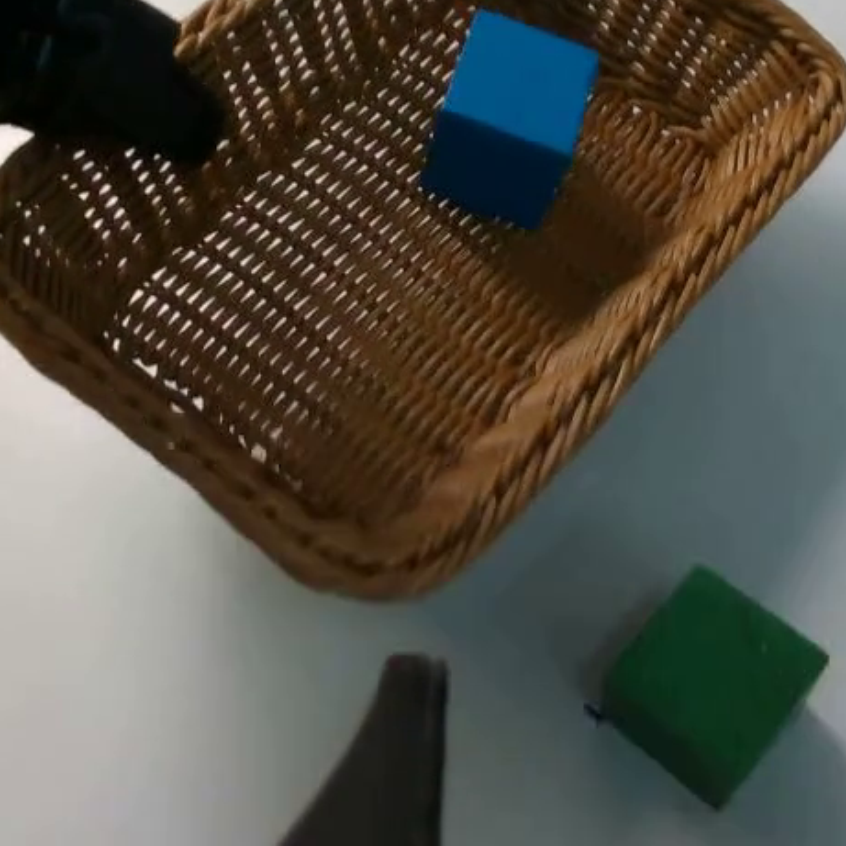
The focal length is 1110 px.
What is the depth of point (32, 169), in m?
0.35
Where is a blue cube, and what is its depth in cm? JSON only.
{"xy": [516, 101], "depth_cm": 42.2}
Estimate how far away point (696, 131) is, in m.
0.47
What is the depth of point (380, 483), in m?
0.39
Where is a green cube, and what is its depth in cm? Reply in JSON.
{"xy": [716, 672], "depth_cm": 33.7}
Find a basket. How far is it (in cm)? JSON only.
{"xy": [366, 364], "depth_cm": 41.4}
